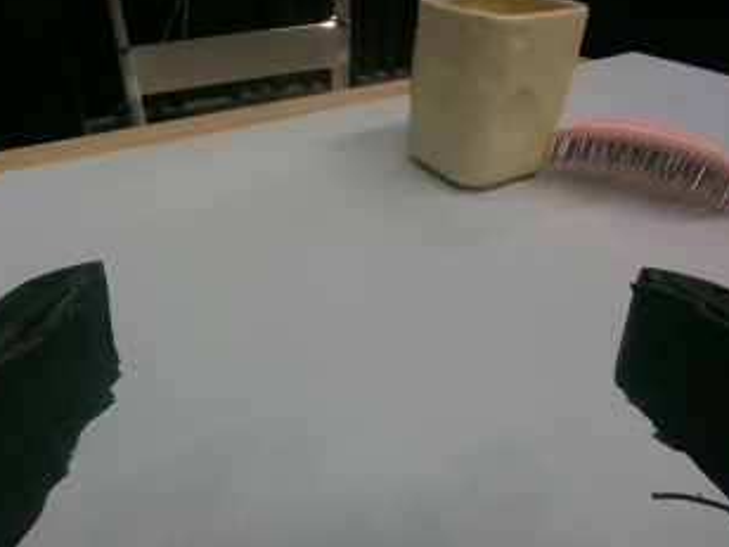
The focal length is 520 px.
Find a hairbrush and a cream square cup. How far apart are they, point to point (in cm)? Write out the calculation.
Hairbrush: pixel (635, 147), depth ≈ 33.3 cm
Cream square cup: pixel (500, 34), depth ≈ 28.7 cm
Offset across the image ≈ 11.7 cm
Depth offset = 33.3 − 28.7 = 4.6 cm
Total distance = √(offset across the image² + depth offset²) = √(11.7² + 4.6²) = 12.6 cm
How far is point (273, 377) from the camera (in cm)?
21.9
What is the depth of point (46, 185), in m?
0.358
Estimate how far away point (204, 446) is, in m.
0.192
